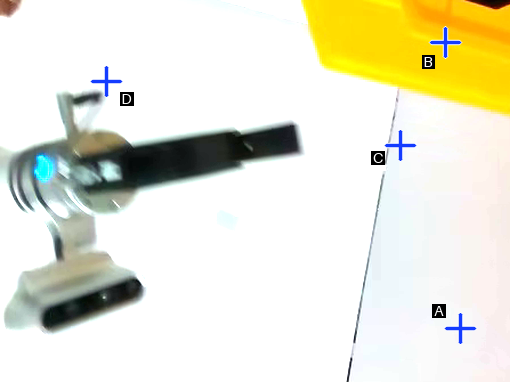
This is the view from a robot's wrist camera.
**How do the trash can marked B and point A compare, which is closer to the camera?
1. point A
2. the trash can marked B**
2. the trash can marked B

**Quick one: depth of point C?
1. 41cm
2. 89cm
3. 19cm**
2. 89cm

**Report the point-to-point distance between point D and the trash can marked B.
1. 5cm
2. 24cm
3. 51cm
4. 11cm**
3. 51cm

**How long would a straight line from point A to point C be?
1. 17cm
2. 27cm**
2. 27cm

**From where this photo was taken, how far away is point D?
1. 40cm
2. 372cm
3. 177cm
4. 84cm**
4. 84cm

